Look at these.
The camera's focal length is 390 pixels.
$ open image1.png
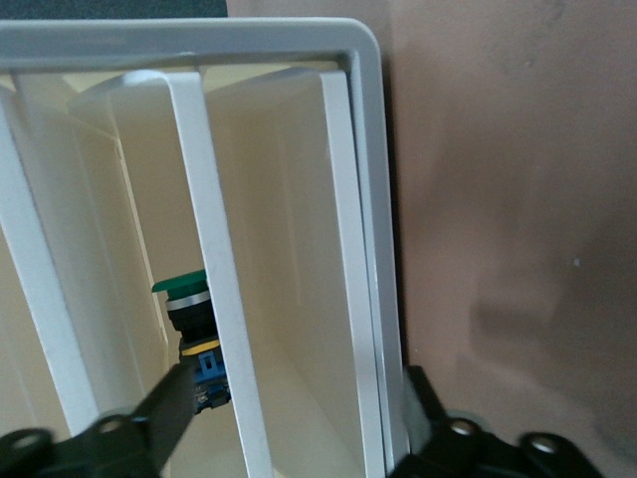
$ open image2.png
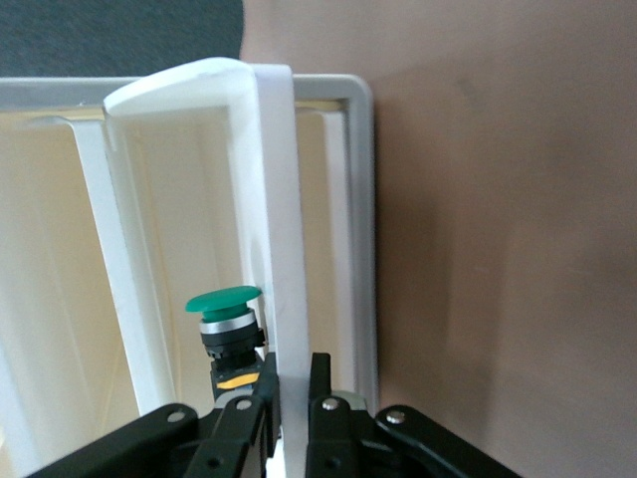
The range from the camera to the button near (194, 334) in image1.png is 217 mm.
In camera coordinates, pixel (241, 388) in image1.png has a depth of 170 mm.
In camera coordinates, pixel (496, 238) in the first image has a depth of 137 mm.
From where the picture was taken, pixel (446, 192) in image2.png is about 187 mm away.
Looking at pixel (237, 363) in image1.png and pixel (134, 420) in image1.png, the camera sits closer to pixel (134, 420) in image1.png.
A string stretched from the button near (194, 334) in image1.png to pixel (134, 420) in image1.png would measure 102 mm.
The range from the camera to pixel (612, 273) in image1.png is 101 mm.
